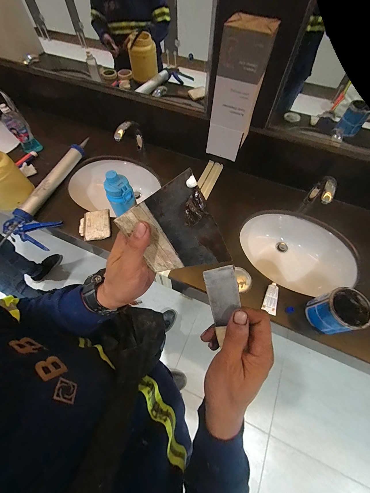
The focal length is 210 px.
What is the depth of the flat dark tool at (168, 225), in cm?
22.1
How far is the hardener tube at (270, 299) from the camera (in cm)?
66.7
